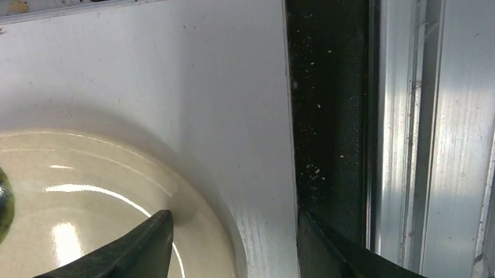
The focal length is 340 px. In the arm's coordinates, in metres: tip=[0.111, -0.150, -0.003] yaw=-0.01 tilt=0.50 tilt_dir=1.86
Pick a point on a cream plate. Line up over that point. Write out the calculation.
Cream plate: at (66, 212)
Spot straight below the gripper: (231, 214)
Gap right in the image ≈ -0.073 m
Gap up in the image ≈ -0.001 m
Image right, in the arm's axes = (cos(yaw), sin(yaw)) = (cos(-0.01), sin(-0.01)) = (1.000, -0.010)
Image up, in the arm's axes = (-sin(yaw), cos(yaw)) = (0.010, 1.000)
Move = gap right · image right + gap up · image up = -0.073 · (1.000, -0.010) + (-0.001) · (0.010, 1.000) = (-0.073, 0.000) m
Target = tip + move = (0.111, -0.150) + (-0.073, 0.000) = (0.038, -0.150) m
Length of the move = √((-0.073)² + 0.000²) = 0.073 m
Lined up already (within 0.02 m)? 0.073 ≥ 0.02, so no
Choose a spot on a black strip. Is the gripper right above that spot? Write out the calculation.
Black strip: at (327, 102)
Spot straight below the gripper: (231, 214)
Gap right in the image ≈ 0.037 m
Gap up in the image ≈ 0.047 m
Image right, in the arm's axes = (cos(yaw), sin(yaw)) = (cos(-0.01), sin(-0.01)) = (1.000, -0.010)
Image up, in the arm's axes = (-sin(yaw), cos(yaw)) = (0.010, 1.000)
Move = gap right · image right + gap up · image up = 0.037 · (1.000, -0.010) + 0.047 · (0.010, 1.000) = (0.037, 0.047) m
Target = tip + move = (0.111, -0.150) + (0.037, 0.047) = (0.148, -0.103) m
Length of the move = √(0.037² + 0.047²) = 0.060 m
Lined up (within 0.02 m)? 0.060 ≥ 0.02, so no
